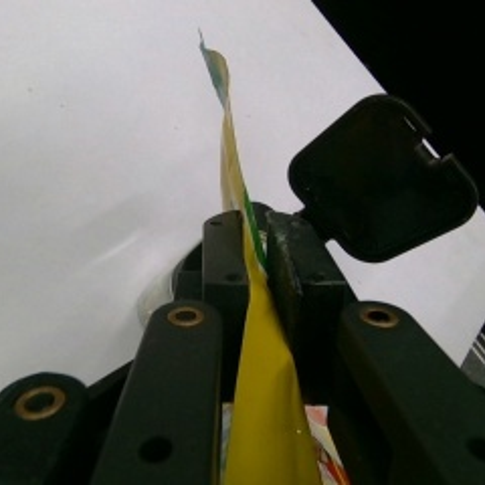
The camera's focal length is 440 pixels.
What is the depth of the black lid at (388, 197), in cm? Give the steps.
Actual size: about 7.0 cm
Endpoints: (330, 128), (425, 241)
Apparent size = sqrt((425 - 330)^2 + (241 - 128)^2) = 148 px
Distance = focal length * actual size / apparent size = 440 * 7.0 / 148 = 20.8 cm
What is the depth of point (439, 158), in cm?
19.0
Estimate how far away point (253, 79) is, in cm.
37.6
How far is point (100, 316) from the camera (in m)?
0.263
